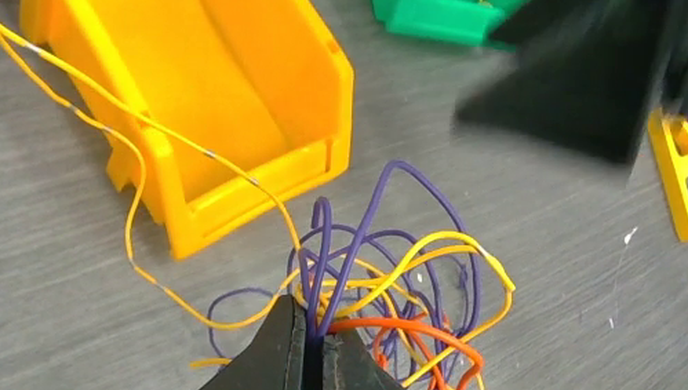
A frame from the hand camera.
Input: distance from camera to the spot at pixel column 297, row 310? I need it in mm. Roughly is fine.
Output: 131mm
Input: What's the range from the camera to the spot at pixel column 615, row 24? I need it in mm. Roughly is fine.
Output: 234mm
Input: Range to the spot at pixel column 109, row 70? I need it in mm. Roughly is fine.
Output: 258mm
Input: Give me the range from the camera to the spot at pixel column 521, row 10. I need it in mm. Roughly is fine.
Output: 340mm
Input: How far is the spot at pixel column 113, row 313 from me, looking through this camera? I need it in mm. Roughly is fine.
Output: 297mm
